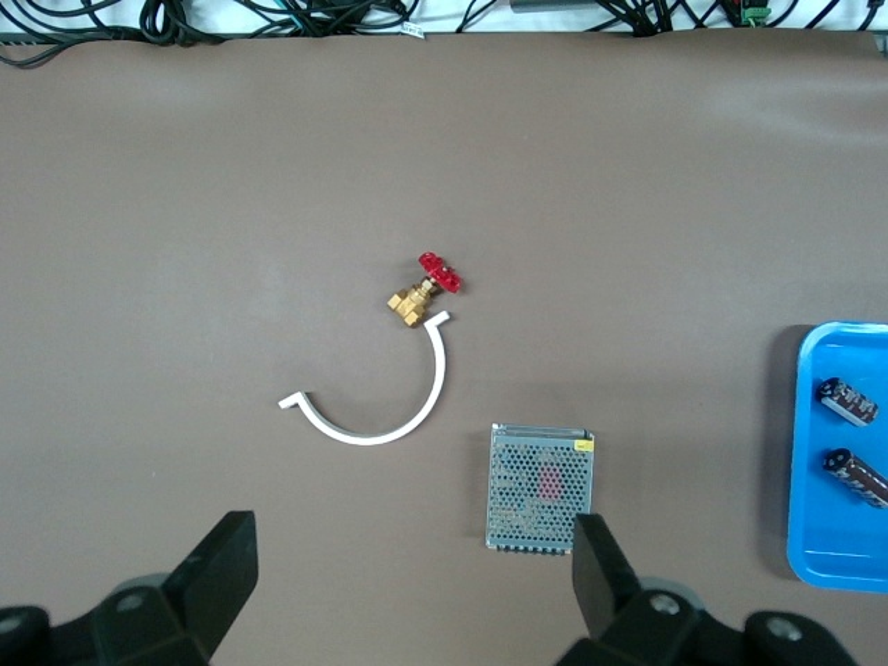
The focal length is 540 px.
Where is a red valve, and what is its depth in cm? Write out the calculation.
Pixel: (441, 274)
Edges: (422, 254), (457, 289)
Size in the image = √((457 − 422)² + (289 − 254)²) = 49 px
Physical size ≈ 5.0 cm
Depth = focal length × physical size ÷ size in the image = 540 × 5.0 ÷ 49 = 55.1 cm
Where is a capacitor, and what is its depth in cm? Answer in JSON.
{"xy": [840, 461], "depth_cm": 53.1}
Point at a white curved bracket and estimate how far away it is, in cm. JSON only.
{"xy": [300, 401], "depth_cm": 55.5}
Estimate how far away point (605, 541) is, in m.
0.13
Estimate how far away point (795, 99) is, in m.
0.56
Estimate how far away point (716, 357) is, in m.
0.56
